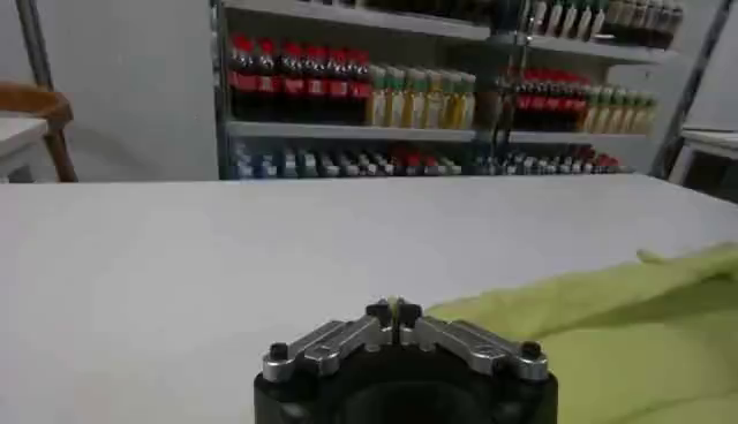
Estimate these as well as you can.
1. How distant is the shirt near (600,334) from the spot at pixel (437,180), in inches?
14.3
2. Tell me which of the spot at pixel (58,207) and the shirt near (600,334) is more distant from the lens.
spot at pixel (58,207)
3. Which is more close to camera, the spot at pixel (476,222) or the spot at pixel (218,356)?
spot at pixel (218,356)
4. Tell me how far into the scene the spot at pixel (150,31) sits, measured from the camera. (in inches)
57.7
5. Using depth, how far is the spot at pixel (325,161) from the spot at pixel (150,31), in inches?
34.0
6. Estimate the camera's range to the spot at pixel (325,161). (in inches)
55.3
